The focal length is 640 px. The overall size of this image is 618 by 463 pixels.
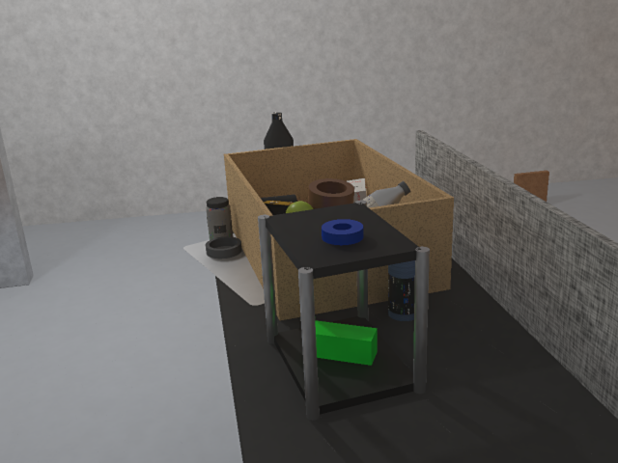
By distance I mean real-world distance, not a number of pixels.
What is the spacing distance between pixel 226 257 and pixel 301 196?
35.3 cm

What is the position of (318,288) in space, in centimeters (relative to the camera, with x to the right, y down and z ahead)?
(1.9, 12.2, 135.4)

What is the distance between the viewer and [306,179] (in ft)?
6.225

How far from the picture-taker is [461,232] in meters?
1.785

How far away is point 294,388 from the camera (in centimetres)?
112.8

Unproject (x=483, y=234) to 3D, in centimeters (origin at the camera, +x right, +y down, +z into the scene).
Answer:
(44.9, 0.9, 164.6)

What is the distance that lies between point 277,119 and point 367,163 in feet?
0.957

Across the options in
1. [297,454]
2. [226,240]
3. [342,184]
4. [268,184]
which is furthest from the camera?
[268,184]

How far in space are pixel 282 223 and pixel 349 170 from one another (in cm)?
81.6

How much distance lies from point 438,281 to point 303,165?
620 mm

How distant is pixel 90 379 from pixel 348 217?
6.516 feet

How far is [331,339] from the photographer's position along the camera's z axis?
116.0 cm

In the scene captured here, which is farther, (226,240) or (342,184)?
(226,240)

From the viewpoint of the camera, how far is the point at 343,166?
1916mm

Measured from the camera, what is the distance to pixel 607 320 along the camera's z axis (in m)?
1.171

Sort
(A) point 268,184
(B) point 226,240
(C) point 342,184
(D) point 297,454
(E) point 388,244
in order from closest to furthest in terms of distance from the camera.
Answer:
(D) point 297,454
(E) point 388,244
(C) point 342,184
(B) point 226,240
(A) point 268,184

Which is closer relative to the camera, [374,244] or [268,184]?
[374,244]

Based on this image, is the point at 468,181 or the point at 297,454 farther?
the point at 468,181

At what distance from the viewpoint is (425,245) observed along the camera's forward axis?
4.570 ft

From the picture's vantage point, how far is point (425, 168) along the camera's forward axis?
6.571 feet

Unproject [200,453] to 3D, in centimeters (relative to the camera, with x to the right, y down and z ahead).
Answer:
(-38.6, 79.1, 227.3)

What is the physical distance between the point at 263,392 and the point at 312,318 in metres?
0.224

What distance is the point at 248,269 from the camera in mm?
1601
